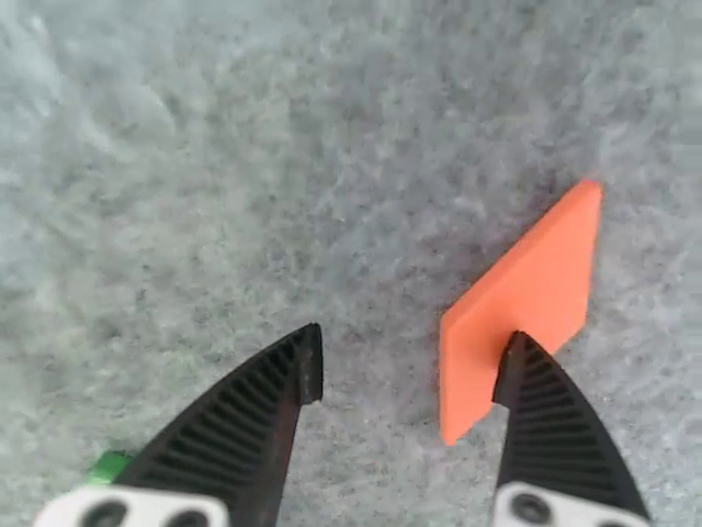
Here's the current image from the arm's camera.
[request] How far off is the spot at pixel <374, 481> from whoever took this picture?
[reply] Estimated at 14.6 cm.
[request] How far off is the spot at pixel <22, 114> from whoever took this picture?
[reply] Estimated at 11.2 cm.
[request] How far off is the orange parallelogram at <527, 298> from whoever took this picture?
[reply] Estimated at 12.2 cm.
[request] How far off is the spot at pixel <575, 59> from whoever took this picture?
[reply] Estimated at 11.2 cm.
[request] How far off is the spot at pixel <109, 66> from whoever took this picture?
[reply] Estimated at 11.0 cm.
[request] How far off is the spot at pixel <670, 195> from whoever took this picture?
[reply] Estimated at 12.2 cm.
